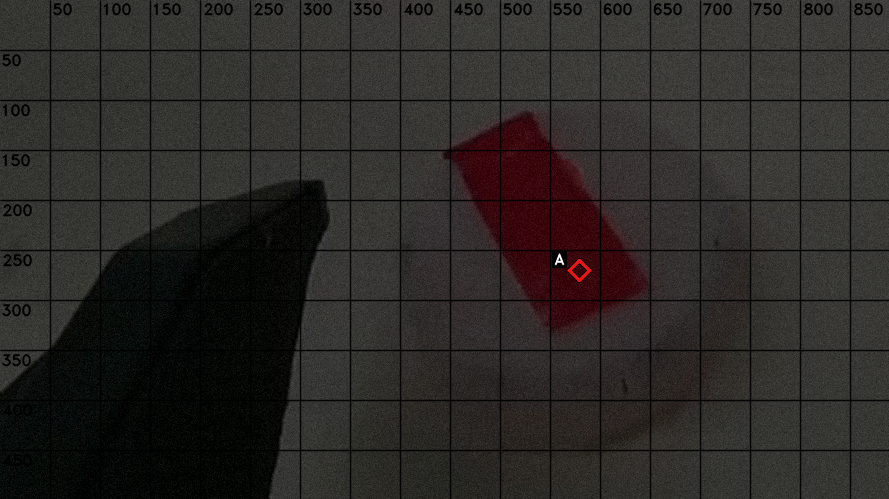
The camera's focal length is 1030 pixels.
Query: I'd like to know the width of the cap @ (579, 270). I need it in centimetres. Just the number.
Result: 3.7
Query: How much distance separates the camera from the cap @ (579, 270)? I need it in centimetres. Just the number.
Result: 10.8
